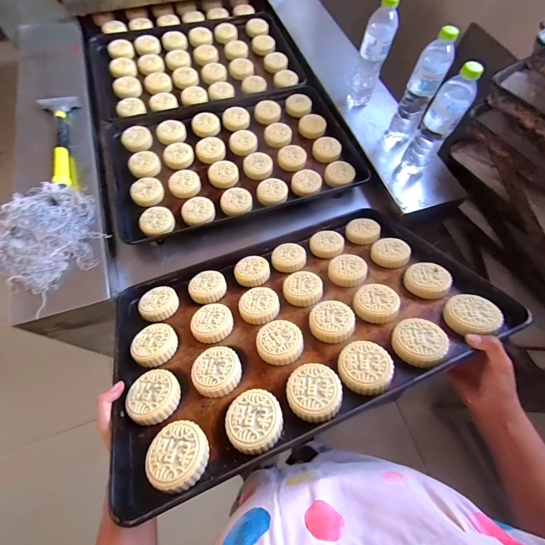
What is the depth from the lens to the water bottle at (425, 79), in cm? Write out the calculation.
Edges: (454, 25), (388, 148)
True size across the view ≈ 31.2 cm
Size in pixels = √((454 − 388)² + (148 − 25)²) = 140 px
Focal length ≈ 280 px
Depth = focal length × true size ÷ size in pixels = 280 × 31.2 ÷ 140 = 62.4 cm
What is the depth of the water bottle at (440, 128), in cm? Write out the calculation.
Edges: (480, 62), (398, 185)
True size across the view ≈ 30.5 cm
Size in pixels = √((480 − 398)² + (185 − 62)²) = 148 px
Depth = focal length × true size ÷ size in pixels = 280 × 30.5 ÷ 148 = 57.7 cm
